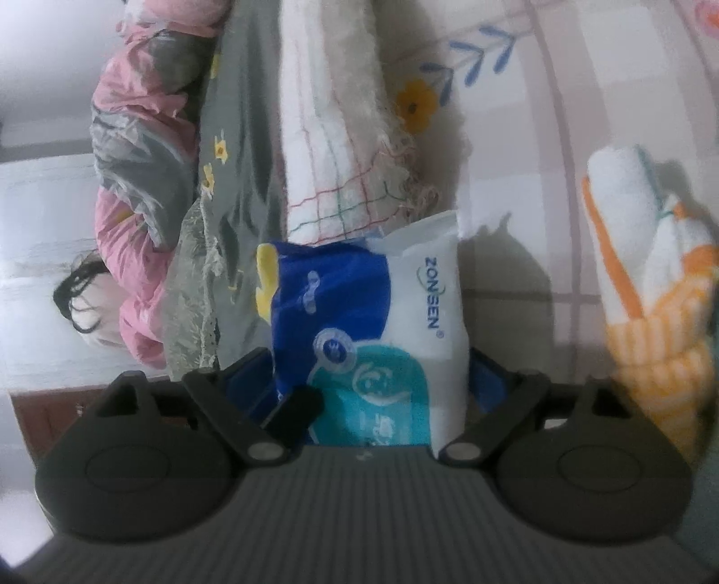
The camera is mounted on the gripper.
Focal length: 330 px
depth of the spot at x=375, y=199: 15.7 centimetres
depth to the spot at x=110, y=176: 60.9 centimetres
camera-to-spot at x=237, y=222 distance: 35.9 centimetres
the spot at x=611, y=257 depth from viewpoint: 8.3 centimetres
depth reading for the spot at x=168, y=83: 58.7 centimetres
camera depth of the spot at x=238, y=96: 35.2 centimetres
